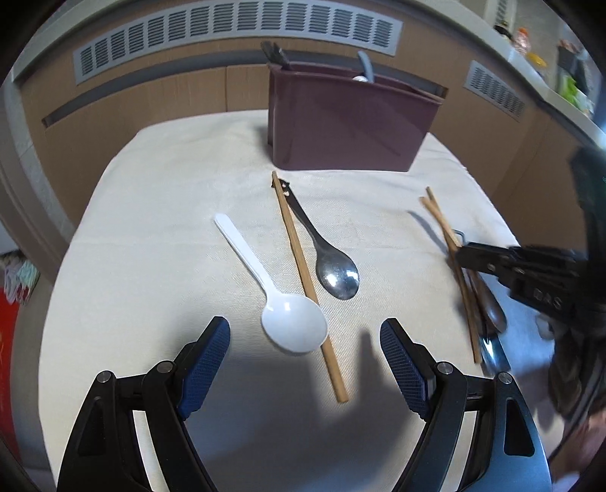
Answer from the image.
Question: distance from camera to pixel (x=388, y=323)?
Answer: Approx. 10.7 cm.

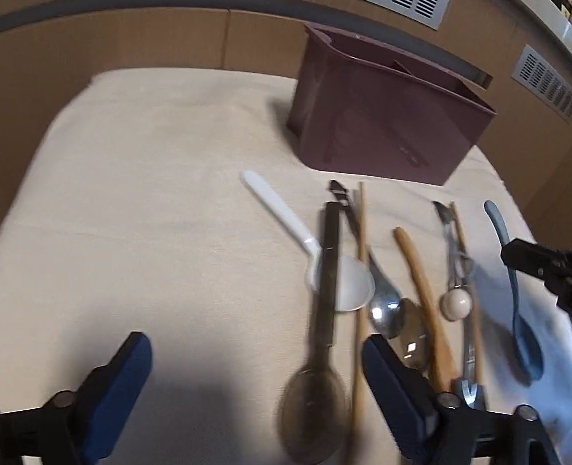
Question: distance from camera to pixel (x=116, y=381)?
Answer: Approx. 7.0 cm.

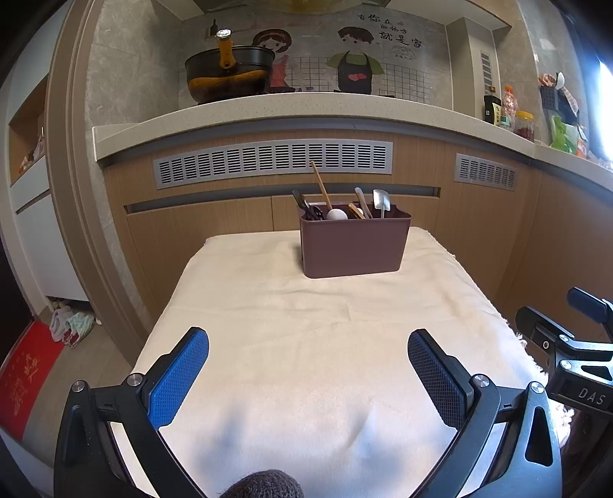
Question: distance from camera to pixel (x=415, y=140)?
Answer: Approx. 47.3 cm.

